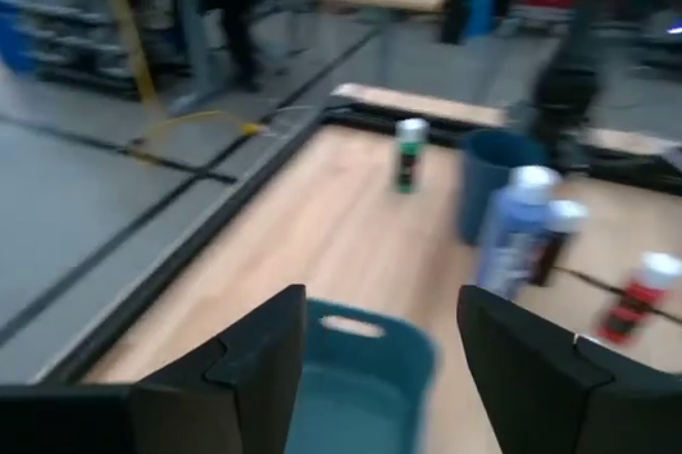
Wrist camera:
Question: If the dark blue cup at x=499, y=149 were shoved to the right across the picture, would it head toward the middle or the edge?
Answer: the edge

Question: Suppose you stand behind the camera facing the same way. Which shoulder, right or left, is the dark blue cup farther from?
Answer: left

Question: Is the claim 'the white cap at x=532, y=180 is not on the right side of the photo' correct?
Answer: no

